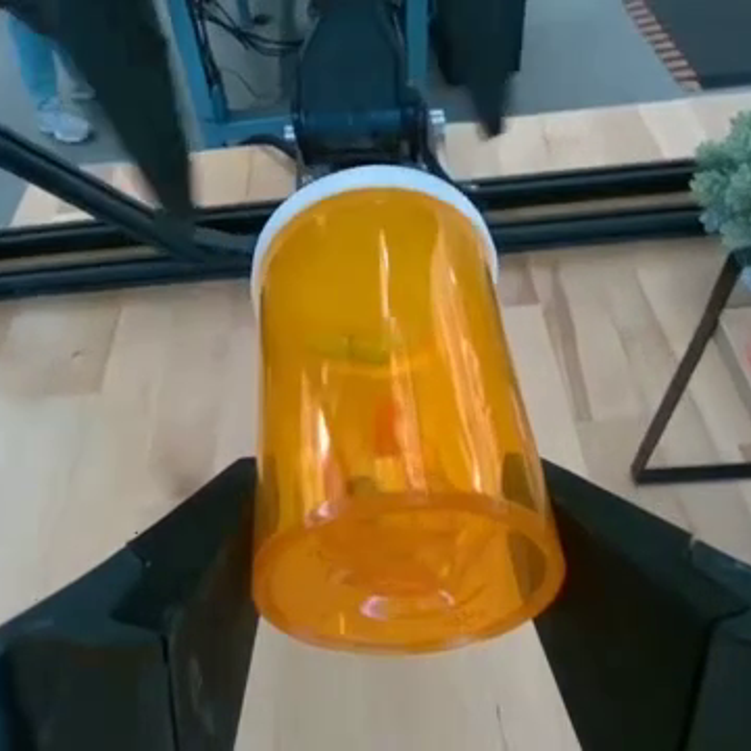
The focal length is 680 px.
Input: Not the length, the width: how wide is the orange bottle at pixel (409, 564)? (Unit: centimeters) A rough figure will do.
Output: 4 cm
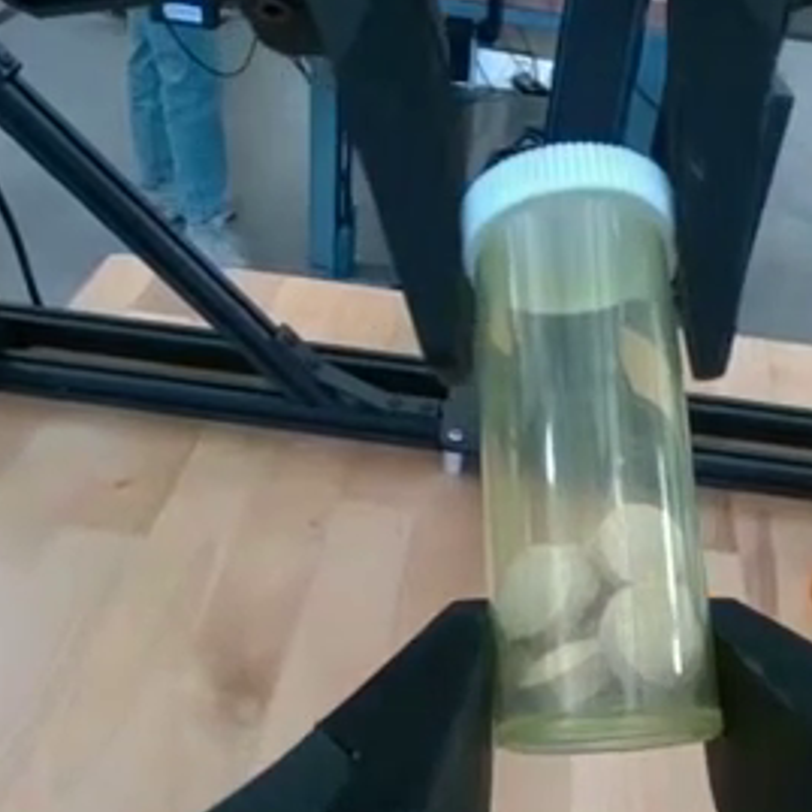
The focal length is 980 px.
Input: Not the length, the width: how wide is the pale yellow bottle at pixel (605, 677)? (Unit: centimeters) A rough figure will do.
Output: 2 cm
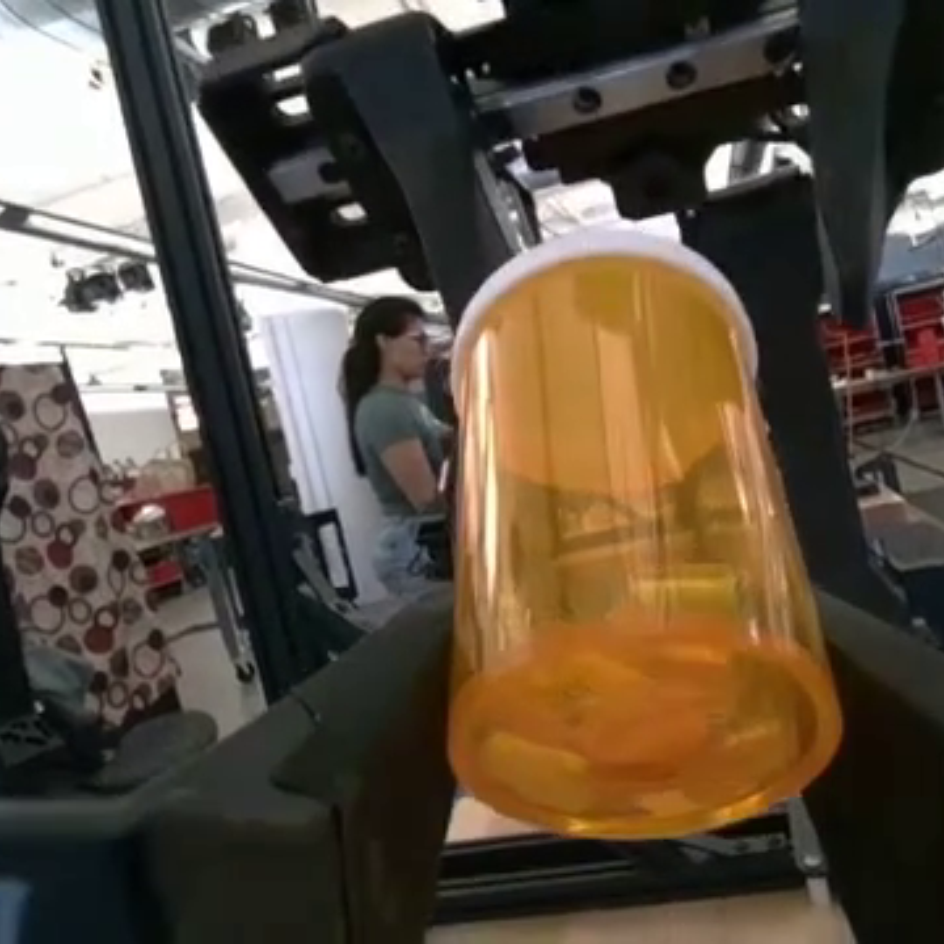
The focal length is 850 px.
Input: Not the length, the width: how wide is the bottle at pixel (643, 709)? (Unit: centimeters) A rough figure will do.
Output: 4 cm
